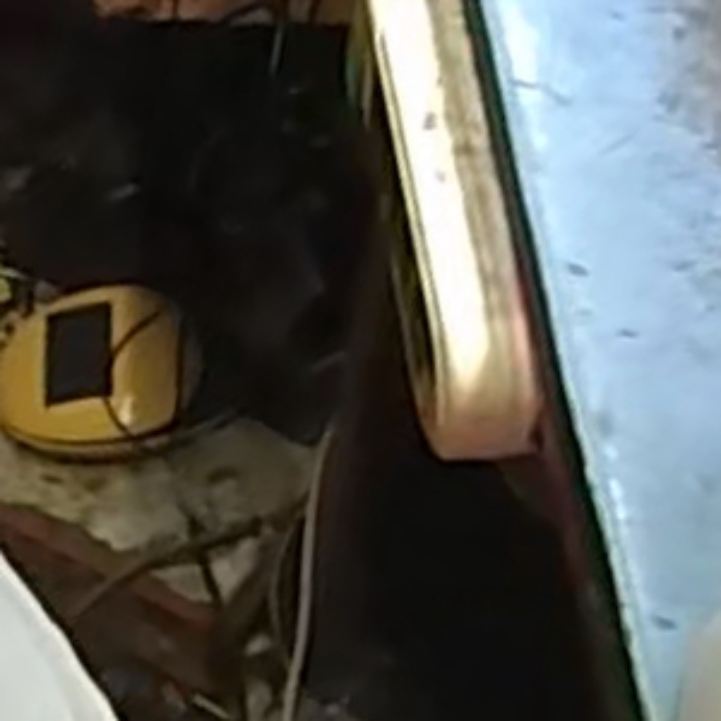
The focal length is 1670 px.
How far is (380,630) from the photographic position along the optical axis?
47.80 inches

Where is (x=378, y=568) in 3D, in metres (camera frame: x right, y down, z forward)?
(0.013, 0.153, 1.232)

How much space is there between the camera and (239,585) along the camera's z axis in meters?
1.143

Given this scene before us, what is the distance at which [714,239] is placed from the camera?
0.465m

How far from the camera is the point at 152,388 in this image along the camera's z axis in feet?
3.895

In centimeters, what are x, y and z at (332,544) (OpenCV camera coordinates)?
(-2.1, 13.7, 124.0)

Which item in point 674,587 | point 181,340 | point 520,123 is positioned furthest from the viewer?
point 181,340

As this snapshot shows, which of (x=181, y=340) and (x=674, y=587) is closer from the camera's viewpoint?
(x=674, y=587)

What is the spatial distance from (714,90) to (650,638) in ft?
0.594

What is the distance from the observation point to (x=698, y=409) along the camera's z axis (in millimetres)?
430

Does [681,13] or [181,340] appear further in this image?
[181,340]

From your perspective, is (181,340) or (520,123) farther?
(181,340)

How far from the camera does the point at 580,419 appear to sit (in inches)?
16.83

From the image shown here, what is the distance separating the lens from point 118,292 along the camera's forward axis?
4.123ft

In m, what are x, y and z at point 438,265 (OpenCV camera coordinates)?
(0.022, -0.027, 0.486)

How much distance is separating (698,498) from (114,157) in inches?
44.19

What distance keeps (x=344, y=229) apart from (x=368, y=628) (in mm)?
377

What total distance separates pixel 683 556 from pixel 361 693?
814mm

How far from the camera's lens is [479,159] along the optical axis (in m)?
0.510

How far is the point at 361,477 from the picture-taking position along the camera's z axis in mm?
1254

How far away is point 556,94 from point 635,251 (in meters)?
0.060

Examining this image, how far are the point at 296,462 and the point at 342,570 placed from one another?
89mm

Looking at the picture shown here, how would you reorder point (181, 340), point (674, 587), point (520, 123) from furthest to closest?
point (181, 340), point (520, 123), point (674, 587)
